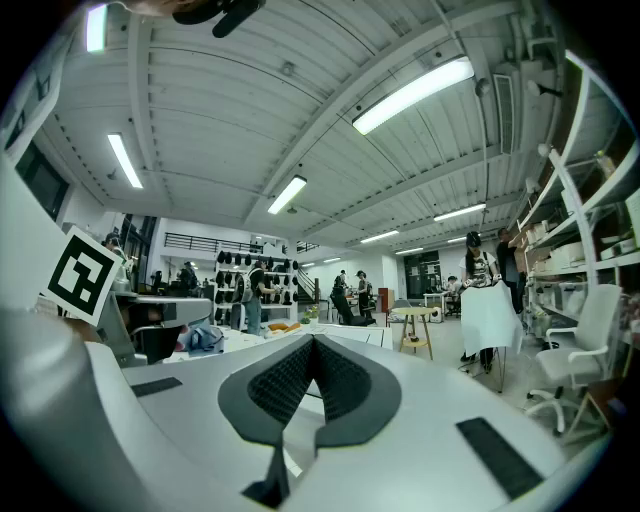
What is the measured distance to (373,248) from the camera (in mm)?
4902

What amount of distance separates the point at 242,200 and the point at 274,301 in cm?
252.4

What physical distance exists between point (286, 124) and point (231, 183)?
1549mm

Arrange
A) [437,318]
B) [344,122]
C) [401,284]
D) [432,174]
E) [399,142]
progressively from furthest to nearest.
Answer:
[401,284] → [437,318] → [432,174] → [399,142] → [344,122]

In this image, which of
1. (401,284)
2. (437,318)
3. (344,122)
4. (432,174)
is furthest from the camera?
(401,284)

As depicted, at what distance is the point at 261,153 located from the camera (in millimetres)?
1818

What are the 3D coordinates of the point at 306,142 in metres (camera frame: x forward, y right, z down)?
(1.511, -0.118, -1.384)

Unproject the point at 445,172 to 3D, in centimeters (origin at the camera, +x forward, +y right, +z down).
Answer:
(177.1, 205.2, -139.8)

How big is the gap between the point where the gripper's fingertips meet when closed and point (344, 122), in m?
2.133

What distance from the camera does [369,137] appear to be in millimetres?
1577

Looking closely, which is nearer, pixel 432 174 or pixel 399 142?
pixel 399 142

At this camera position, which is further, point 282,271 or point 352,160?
point 282,271

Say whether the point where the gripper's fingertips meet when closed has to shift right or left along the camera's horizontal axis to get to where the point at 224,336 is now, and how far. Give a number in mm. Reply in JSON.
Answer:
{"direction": "left", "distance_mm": 753}

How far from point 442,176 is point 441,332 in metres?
3.018

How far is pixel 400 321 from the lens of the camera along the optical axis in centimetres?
224.3

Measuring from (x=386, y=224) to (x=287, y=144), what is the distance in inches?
140.43

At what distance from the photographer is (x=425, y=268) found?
4.547m

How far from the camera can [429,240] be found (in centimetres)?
445.5

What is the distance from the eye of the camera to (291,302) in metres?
3.872

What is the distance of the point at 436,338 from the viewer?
224.2cm

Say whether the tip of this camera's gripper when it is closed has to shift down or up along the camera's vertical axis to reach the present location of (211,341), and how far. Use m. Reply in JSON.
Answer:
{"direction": "down", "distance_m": 0.504}

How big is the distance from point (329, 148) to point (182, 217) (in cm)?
373.3

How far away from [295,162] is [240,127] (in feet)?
3.021

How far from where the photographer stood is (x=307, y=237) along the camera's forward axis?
4.756 metres

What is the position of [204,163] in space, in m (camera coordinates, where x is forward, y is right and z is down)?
(1.815, -1.762, -1.525)

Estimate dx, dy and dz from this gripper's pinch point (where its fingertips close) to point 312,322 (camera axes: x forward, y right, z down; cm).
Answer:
(86.4, -2.0, 36.5)

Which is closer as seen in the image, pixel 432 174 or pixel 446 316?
pixel 432 174
